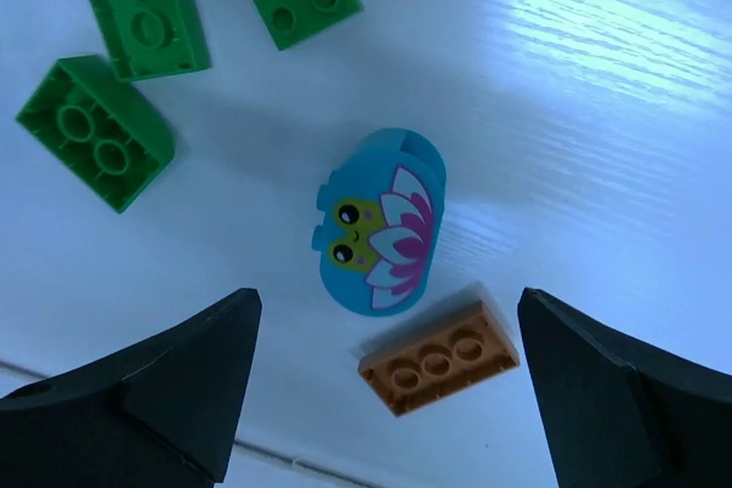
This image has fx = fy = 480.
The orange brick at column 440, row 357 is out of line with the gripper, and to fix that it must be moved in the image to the left.
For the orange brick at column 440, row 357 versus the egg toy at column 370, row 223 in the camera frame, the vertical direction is down.
